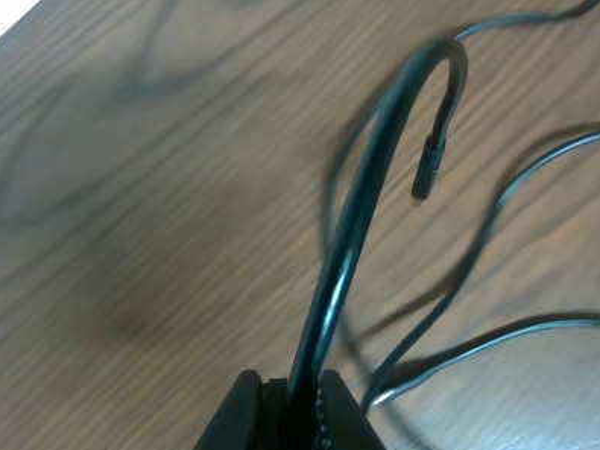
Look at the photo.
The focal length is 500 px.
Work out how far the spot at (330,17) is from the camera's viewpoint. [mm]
299
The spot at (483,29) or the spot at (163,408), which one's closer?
spot at (163,408)
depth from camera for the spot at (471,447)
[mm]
229
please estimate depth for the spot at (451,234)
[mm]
256
